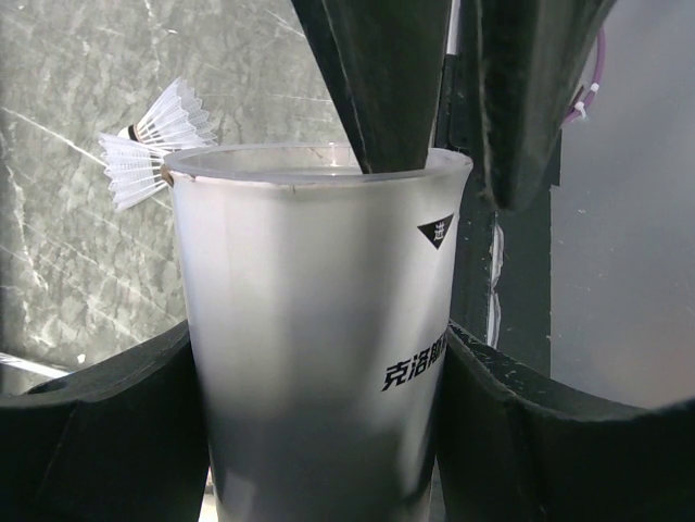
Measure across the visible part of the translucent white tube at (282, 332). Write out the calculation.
Real size ≈ 5.6 cm
Opposite edges: (190, 332), (444, 332)
Size in pixels = 444 − 190 = 254 px
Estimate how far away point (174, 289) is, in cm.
35.1
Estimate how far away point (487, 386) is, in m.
0.081
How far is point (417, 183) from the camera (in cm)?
7.1
